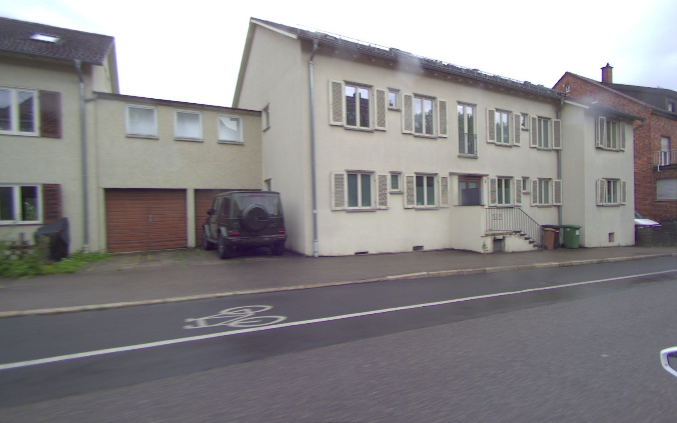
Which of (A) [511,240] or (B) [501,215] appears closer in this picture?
(A) [511,240]

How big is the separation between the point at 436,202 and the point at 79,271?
36.9ft

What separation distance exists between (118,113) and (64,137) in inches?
70.7

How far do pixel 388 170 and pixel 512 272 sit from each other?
537 centimetres

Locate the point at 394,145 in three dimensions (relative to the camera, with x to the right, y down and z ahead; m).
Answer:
(1.91, -2.38, 12.49)

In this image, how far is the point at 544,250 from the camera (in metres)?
13.3

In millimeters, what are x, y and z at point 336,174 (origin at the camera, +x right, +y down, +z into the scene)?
(-154, -1241, 11290)

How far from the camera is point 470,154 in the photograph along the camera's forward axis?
14414 mm

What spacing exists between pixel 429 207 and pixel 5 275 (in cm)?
1201

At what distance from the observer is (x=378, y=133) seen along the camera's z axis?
12.2 meters

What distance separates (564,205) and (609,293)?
1209 cm

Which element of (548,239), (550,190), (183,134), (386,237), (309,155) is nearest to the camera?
(309,155)

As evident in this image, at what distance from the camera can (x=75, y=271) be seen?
23.9 feet

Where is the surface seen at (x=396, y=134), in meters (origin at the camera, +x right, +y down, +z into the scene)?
(2.00, -2.78, 12.55)

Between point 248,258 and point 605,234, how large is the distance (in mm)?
18184

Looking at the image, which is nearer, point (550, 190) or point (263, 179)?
point (263, 179)

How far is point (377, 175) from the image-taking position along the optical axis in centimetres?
1209

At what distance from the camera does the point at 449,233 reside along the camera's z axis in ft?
45.4

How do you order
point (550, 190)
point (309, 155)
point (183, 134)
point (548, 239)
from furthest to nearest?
point (550, 190), point (548, 239), point (183, 134), point (309, 155)

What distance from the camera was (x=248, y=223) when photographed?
9.94 m

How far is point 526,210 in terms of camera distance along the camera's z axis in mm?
16366

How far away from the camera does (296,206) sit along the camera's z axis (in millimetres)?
11232
